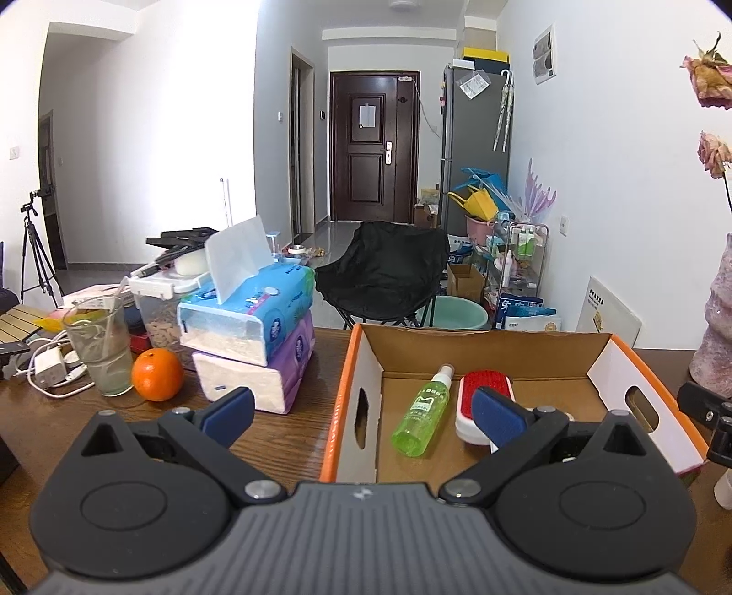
Prompt: For this image, determine the depth of the desk at [293, 440]. Report lengths in m. A rough figure will do. Just the number.
Response: 0.3

Prompt: For my depth test, please say which of the surface at [406, 35] and the cardboard box at [355, 366] is the farther object.
Response: surface at [406, 35]

Prompt: Using depth, how far is the desk at [293, 440] from the cardboard box at [355, 366]? Report lengths in m. A rough figure will do. Just the number.
Response: 0.1

Prompt: Of the surface at [418, 162] and the surface at [555, 100], which sits deeper in the scene?
Response: surface at [418, 162]

Prompt: Distance between the surface at [523, 184] and the surface at [418, 162] please
Report lengths in m. A rough figure will do. Just the number.
Response: 2.3

